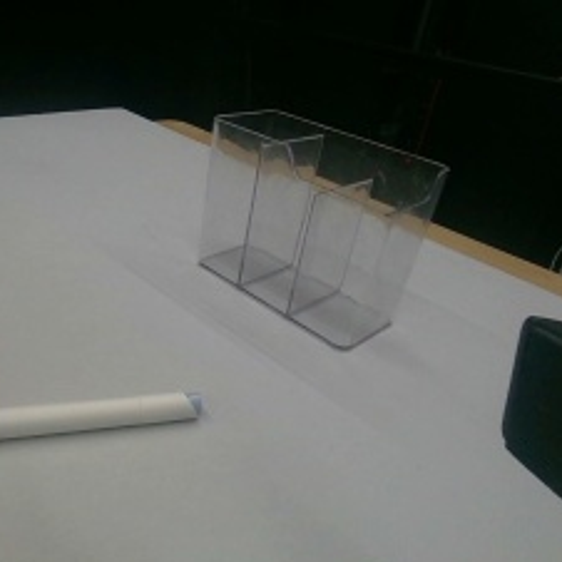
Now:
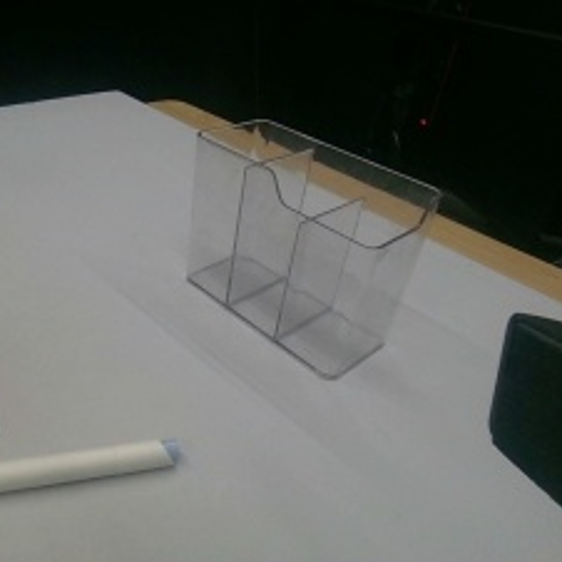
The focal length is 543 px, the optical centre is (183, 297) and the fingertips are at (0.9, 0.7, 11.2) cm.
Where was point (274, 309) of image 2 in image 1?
[286, 290]
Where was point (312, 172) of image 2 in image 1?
[322, 156]
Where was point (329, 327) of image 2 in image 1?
[338, 307]
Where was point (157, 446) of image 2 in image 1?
[182, 398]
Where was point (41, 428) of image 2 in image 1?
[62, 383]
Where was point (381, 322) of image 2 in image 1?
[389, 301]
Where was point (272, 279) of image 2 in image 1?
[282, 266]
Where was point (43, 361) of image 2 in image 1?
[61, 329]
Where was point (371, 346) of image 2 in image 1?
[381, 324]
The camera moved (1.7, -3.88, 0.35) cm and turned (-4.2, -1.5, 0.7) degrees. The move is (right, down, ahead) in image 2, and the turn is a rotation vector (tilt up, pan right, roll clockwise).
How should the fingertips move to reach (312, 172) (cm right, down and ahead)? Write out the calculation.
Match in image 1: (322, 156)
Lens distortion: small
Corrected for the turn = (322, 156) rotated by (4.2, 1.5, -0.7) degrees = (339, 110)
Parallax in y = 110 - 172 = -62 px
Pixels from centre = 110 - 297 = -187 px
Depth = (focal length × move down - pixels from centre × move ahead) / parallax = (543 × (-3.88) - (-187) × 0.35) / (-62) = (-2106.84 - (-65.45)) / (-62) = -2041.39 / (-62) = 32.9 cm
Right of the camera = (x - centre x) × depth / focal length = (312 - 183) × 32.9 / 543 = 7.8 cm
Down from the camera = (y - centre y) × depth / focal length = (172 - 297) × 32.9 / 543 = -7.6 cm
From the fingertips = (right, down, depth) - fingertips = (7.8, -7.6, 32.9) - (0.9, 0.7, 11.2) = (6.9, -8.3, 21.7) cm
Would the fingertips close on that exact spot? no
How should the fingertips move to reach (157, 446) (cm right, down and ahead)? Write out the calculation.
Match in image 1: (182, 398)
Lens distortion: small
Corrected for the turn = (182, 398) rotated by (4.2, 1.5, -0.7) degrees = (197, 357)
Parallax in y = 357 - 446 = -89 px
Pixels from centre = 357 - 297 = 60 px
Depth = (focal length × move down - pixels from centre × move ahead) / parallax = (543 × (-3.88) - 60 × 0.35) / (-89) = (-2106.84 - 21) / (-89) = -2127.84 / (-89) = 23.9 cm
Right of the camera = (x - centre x) × depth / focal length = (157 - 183) × 23.9 / 543 = -1.1 cm
Down from the camera = (y - centre y) × depth / focal length = (446 - 297) × 23.9 / 543 = 6.6 cm
From the fingertips = (right, down, depth) - fingertips = (-1.1, 6.6, 23.9) - (0.9, 0.7, 11.2) = (-2.0, 5.9, 12.7) cm
Would the fingertips close on that exact spot? no
